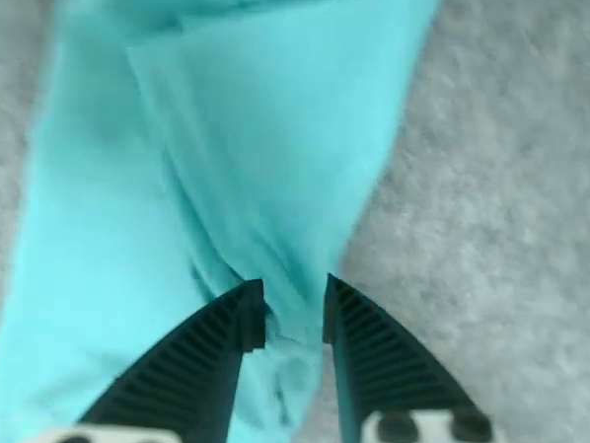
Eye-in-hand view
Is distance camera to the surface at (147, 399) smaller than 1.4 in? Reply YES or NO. NO
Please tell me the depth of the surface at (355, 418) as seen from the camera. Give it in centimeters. 8.2
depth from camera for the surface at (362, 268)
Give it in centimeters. 18.1
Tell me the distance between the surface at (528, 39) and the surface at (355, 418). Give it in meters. 0.137
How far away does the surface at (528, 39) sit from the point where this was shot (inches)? 5.9
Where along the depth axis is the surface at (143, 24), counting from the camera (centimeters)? 15.2
